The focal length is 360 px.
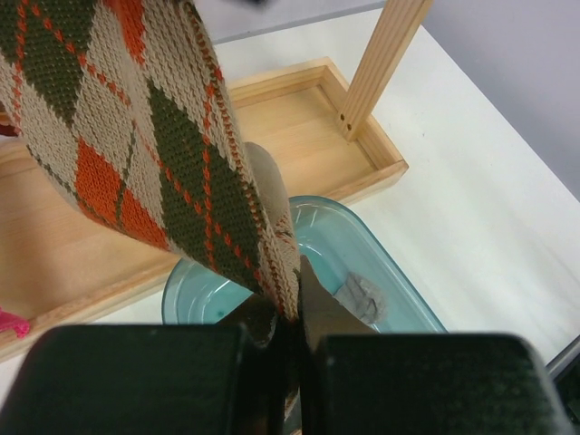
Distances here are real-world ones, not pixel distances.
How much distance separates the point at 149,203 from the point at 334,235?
38.4 cm

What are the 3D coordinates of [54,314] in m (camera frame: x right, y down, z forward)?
(-0.241, 0.096, 0.352)

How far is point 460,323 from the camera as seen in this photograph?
48.9 cm

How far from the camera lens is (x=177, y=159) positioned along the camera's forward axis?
0.09 meters

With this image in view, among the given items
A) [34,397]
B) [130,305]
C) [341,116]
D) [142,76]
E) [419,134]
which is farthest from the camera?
[419,134]

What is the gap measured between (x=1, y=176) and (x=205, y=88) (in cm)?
50.9

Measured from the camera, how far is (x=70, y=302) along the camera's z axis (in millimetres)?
362

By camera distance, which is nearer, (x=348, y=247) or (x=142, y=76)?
(x=142, y=76)

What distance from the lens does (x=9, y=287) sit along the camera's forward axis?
1.298 ft

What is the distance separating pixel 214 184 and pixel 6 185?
498mm

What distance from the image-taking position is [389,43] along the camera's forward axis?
424 mm

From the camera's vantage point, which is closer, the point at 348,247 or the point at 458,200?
the point at 348,247

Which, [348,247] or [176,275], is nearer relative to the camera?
[176,275]

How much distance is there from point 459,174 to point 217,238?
0.60 m

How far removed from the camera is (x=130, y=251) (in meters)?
0.44

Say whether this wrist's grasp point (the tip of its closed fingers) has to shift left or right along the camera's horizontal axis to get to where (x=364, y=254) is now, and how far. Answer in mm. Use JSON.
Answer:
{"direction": "right", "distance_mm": 87}

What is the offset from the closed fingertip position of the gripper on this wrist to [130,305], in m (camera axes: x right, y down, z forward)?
(-0.193, 0.084, 0.268)

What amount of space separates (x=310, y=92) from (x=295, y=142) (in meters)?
0.11

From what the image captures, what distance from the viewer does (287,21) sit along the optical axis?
0.69 metres

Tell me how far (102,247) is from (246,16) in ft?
1.55

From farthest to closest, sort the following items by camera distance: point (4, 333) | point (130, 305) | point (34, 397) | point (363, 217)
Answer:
point (363, 217), point (130, 305), point (4, 333), point (34, 397)

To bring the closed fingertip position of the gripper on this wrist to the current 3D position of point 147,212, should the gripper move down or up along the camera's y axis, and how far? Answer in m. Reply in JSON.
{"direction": "up", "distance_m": 0.020}

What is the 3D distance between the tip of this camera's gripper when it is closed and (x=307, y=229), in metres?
0.33

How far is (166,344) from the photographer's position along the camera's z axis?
33mm

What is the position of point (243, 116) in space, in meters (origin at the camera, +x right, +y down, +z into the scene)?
(-0.082, -0.162, 0.561)

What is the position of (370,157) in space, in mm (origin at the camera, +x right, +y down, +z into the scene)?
(120, -99, 567)

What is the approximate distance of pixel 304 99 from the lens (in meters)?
0.60
